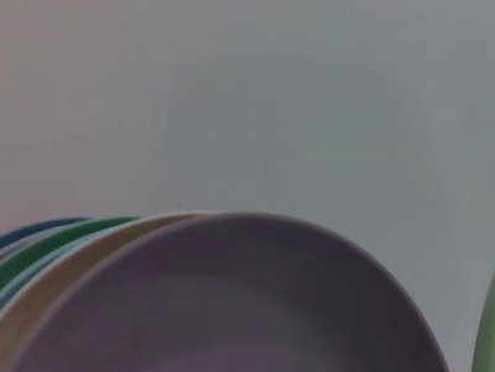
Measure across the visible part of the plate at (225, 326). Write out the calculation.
Physical size ≈ 15.4 cm
Edges: (36, 327), (427, 327)
Size in the image = 427 - 36 = 391 px
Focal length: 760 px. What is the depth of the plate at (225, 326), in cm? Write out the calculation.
Depth = focal length × physical size / size in the image = 760 × 15.4 / 391 = 29.9 cm
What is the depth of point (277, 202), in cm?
48.8
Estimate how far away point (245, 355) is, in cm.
30.5
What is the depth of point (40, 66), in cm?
44.5
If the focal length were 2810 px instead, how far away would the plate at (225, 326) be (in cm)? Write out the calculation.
Depth = focal length × physical size / size in the image = 2810 × 15.4 / 391 = 110.7 cm
